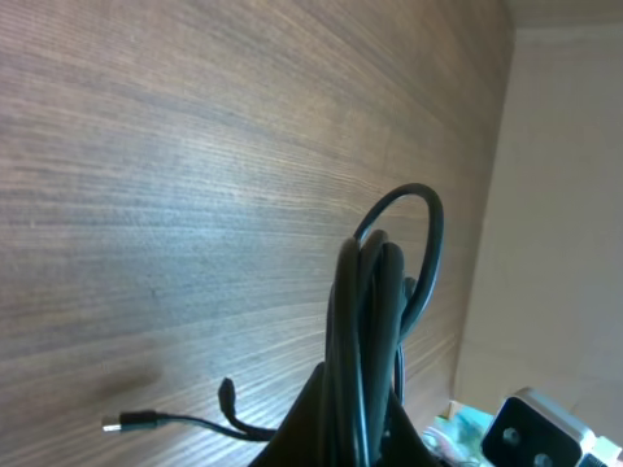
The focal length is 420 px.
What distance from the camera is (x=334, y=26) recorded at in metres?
0.349

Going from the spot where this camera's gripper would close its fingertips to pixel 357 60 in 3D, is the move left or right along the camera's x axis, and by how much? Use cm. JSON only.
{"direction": "right", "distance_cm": 3.5}

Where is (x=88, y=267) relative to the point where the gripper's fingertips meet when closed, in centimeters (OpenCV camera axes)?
(-12.2, -1.6, 13.3)

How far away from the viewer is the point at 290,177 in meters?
0.340

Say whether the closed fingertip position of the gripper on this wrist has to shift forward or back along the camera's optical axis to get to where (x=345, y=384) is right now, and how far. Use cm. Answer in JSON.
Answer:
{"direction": "back", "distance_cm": 2.6}

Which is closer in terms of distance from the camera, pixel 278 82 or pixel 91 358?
pixel 91 358

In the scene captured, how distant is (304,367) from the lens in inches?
15.87

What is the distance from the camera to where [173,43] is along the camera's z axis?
242 mm

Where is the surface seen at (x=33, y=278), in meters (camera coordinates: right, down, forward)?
(-0.129, 0.021, 0.208)

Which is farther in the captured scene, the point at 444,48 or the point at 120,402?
the point at 444,48

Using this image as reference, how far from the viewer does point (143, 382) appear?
26.6cm

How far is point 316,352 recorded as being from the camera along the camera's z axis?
0.416m

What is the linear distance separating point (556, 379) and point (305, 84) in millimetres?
747

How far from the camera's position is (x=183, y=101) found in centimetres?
25.3

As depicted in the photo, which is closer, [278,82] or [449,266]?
[278,82]

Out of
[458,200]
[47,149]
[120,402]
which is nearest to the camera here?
[47,149]

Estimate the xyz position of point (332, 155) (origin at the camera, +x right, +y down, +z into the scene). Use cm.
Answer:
(2.0, -7.1, 37.9)

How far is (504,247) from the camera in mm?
815

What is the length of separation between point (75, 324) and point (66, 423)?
0.178ft

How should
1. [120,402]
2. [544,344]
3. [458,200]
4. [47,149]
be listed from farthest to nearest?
[544,344] → [458,200] → [120,402] → [47,149]

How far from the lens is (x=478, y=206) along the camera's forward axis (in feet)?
2.575

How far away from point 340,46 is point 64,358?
0.993ft

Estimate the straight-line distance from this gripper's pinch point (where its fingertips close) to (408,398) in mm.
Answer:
622

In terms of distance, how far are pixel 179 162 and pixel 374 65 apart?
239mm

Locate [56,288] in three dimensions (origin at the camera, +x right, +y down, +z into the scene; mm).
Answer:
(-124, 27, 217)

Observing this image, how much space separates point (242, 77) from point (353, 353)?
9.86 inches

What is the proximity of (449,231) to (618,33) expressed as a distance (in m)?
0.487
